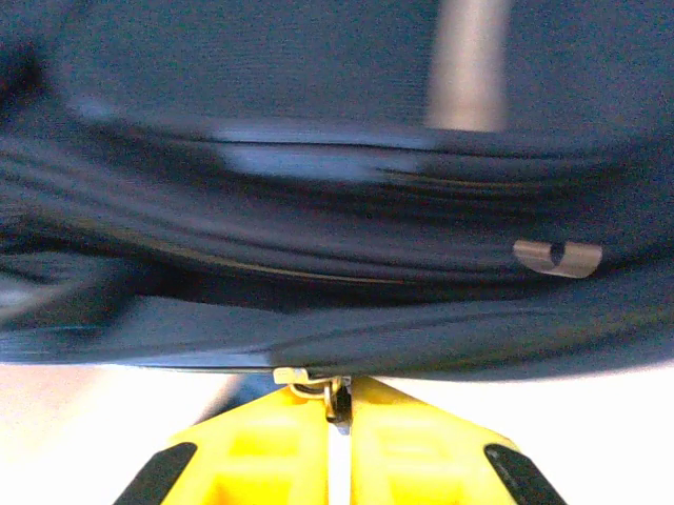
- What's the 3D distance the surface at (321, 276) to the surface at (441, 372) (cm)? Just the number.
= 3.2
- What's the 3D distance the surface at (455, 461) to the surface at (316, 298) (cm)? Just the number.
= 4.4
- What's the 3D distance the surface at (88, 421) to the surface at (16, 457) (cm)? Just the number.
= 4.4
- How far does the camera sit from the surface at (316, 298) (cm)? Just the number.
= 9.2
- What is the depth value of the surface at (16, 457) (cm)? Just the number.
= 20.8
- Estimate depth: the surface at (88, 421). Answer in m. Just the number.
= 0.203
